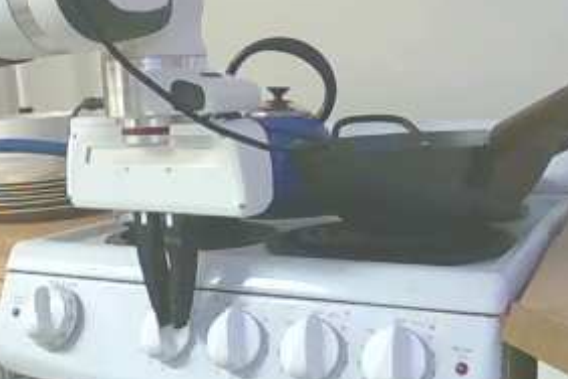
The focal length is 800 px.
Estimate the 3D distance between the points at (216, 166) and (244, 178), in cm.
2.9
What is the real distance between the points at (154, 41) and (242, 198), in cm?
13.8
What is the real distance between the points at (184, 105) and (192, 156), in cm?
4.4
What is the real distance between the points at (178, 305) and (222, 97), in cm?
18.5
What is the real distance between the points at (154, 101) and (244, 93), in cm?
7.0
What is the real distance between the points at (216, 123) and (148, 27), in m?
0.086
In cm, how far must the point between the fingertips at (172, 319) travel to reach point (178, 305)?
2.0
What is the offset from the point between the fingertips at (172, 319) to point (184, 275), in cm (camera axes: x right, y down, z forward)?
1.2, -3.9, -1.4
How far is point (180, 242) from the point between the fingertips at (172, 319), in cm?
7.3
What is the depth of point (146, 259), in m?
0.672
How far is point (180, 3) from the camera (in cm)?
61.8
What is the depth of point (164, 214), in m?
0.655
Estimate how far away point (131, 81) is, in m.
0.617
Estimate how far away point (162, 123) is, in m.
0.630
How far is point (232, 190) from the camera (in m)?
0.602
